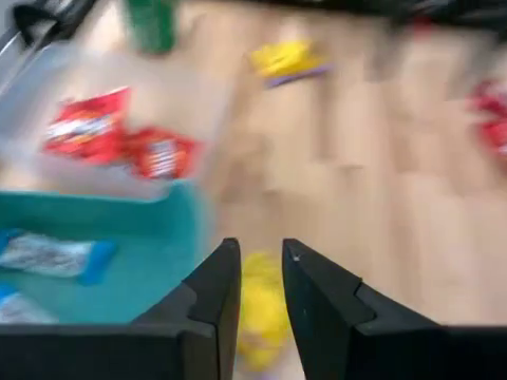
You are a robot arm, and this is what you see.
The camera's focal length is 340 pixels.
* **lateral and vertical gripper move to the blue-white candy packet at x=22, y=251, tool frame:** left by 17.2cm and down by 7.7cm
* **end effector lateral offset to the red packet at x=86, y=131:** left by 13.7cm
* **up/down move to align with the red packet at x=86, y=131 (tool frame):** up by 0.5cm
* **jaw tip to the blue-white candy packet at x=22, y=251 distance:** 23.2cm
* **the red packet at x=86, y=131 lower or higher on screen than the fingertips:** higher
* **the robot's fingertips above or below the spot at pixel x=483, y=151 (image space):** below
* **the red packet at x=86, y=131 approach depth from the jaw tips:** 19.9cm
